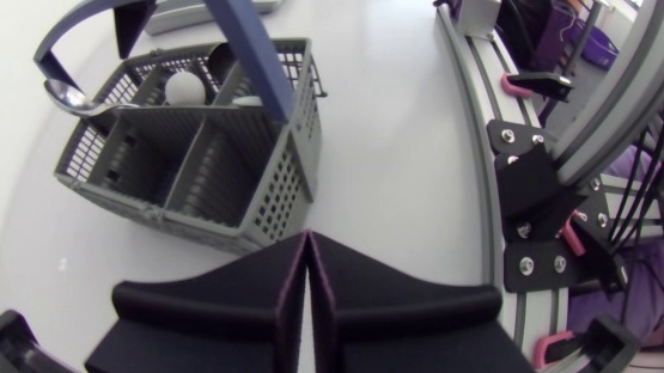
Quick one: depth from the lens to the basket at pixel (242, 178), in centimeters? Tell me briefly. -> Roughly 23.6 cm from the viewpoint.
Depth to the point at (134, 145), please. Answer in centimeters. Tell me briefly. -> The point at (134, 145) sits about 22.4 cm away.
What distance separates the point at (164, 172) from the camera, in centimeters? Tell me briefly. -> I'd say 26.8 cm.
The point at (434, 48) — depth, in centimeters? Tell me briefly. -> It's roughly 34.1 cm from the lens.
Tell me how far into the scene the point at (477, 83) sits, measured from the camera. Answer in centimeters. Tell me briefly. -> Close to 25.5 cm.
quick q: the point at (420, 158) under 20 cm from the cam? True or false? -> False.
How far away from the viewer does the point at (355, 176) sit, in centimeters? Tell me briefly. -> Depth: 25.9 cm.
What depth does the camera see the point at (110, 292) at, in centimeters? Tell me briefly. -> About 21.5 cm.
